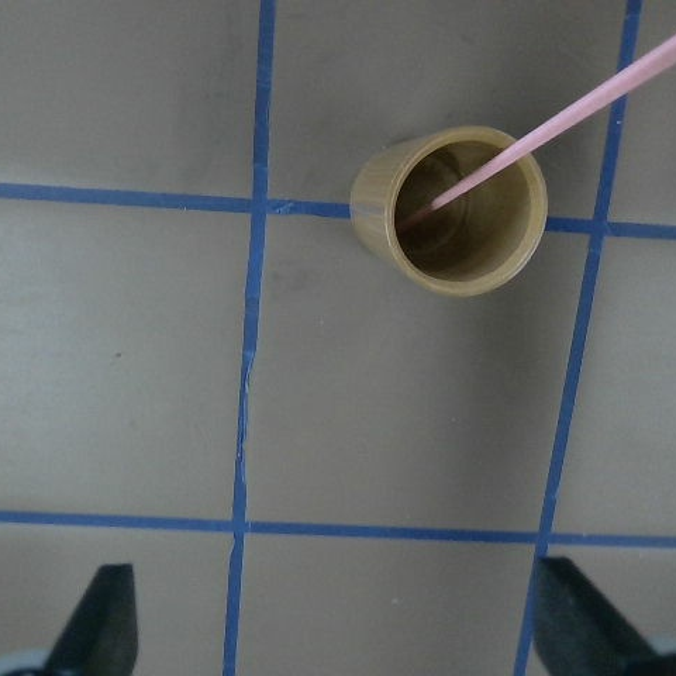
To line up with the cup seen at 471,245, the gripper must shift right.
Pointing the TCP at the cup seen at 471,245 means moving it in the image up.
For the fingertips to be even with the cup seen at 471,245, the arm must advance ten inches.
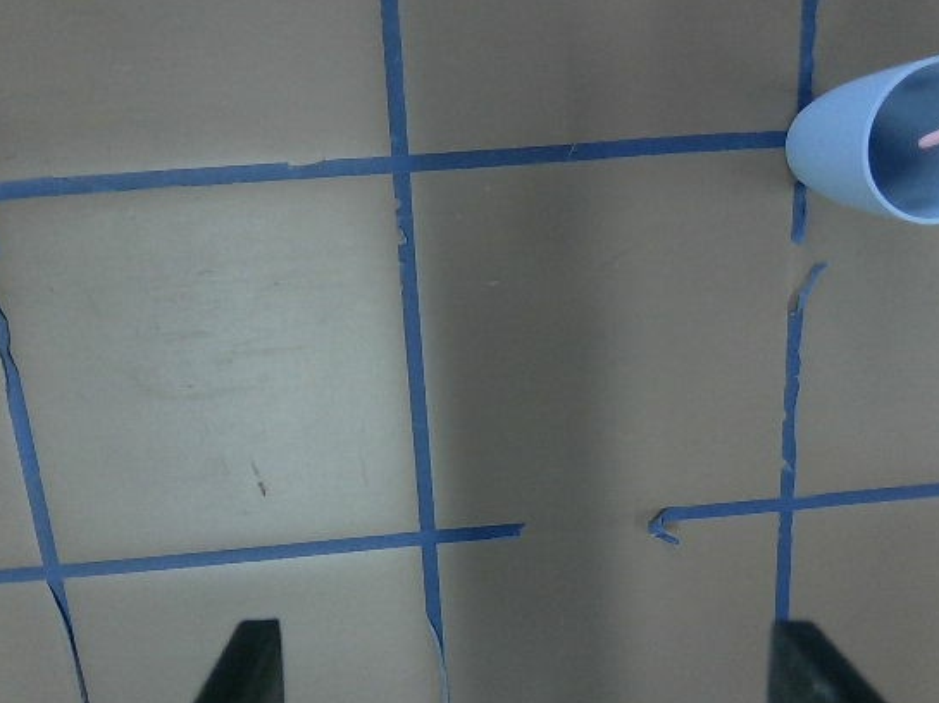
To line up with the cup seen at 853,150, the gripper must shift right.
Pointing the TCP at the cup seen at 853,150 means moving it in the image up.
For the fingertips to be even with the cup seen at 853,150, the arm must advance ten inches.
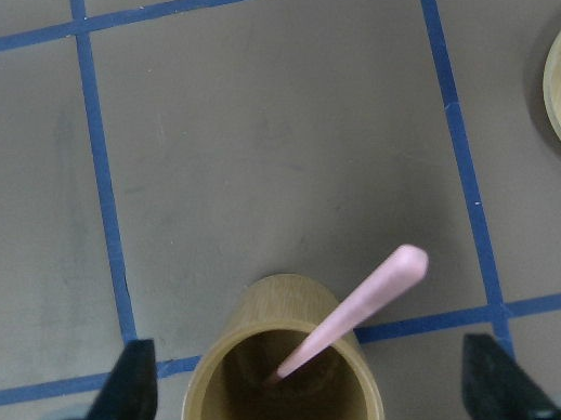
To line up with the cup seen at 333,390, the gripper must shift right.
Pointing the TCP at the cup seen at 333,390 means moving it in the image down.
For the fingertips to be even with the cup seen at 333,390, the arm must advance five inches.
